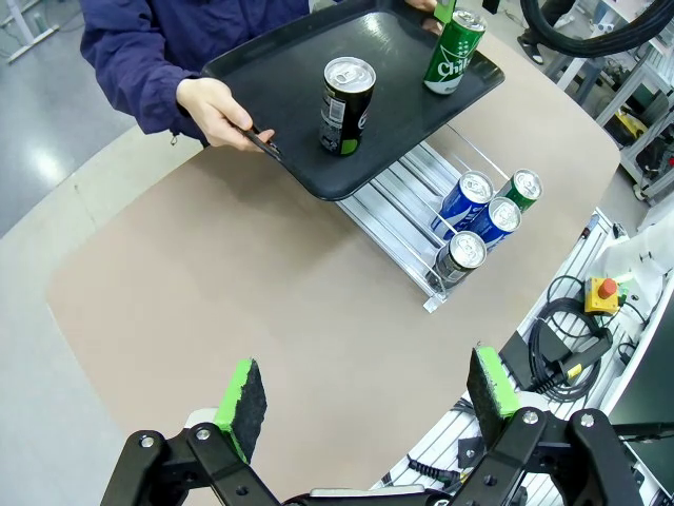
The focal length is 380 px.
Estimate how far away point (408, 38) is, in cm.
56.8
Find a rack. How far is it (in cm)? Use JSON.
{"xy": [396, 206], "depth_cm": 62.8}
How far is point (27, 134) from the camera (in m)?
1.627
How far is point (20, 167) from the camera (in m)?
1.554
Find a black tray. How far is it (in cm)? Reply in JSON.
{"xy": [272, 73], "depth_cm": 51.3}
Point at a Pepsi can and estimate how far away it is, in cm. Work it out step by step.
Pixel: (471, 194)
Endpoints: (448, 195), (475, 215)
Apparent span = √((475 - 448)² + (215 - 195)²) = 34 px
Actual span ≈ 4.8 cm
Distance from the camera = focal length × actual span / apparent span = 380 × 4.8 / 34 = 53.6 cm
